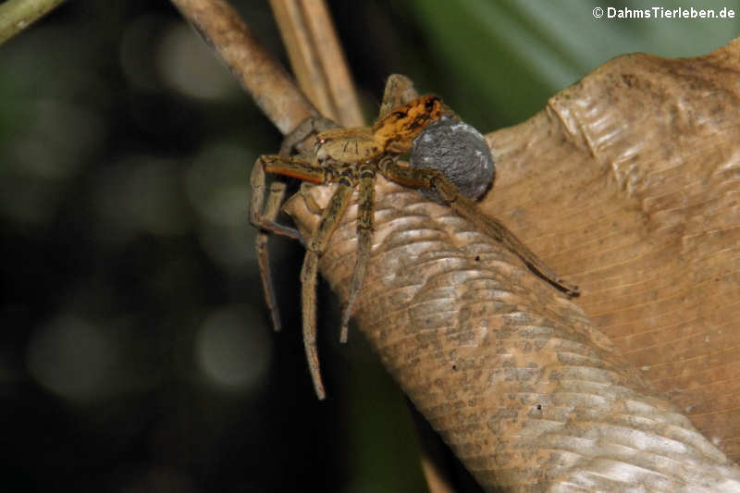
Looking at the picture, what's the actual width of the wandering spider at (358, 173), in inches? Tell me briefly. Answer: About 2.5 inches, judging by the image.
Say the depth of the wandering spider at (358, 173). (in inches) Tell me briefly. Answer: Approximately 9.3 inches.
